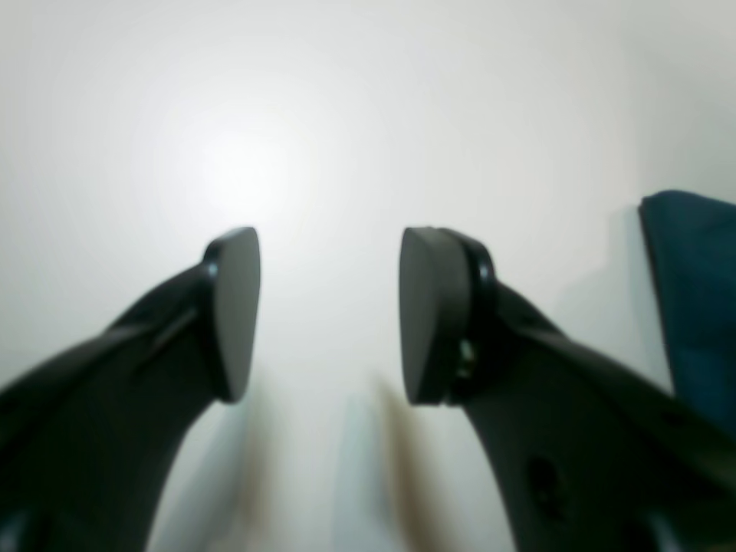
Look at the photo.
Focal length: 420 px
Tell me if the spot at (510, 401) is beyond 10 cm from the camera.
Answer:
No
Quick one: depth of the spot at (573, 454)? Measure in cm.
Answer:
Roughly 6.4 cm
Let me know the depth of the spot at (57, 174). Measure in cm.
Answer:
Roughly 18.2 cm
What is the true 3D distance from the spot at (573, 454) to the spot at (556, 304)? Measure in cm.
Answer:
Roughly 14.4 cm
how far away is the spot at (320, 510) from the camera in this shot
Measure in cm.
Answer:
Roughly 15.6 cm
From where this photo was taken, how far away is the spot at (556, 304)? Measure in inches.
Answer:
Roughly 7.7 in
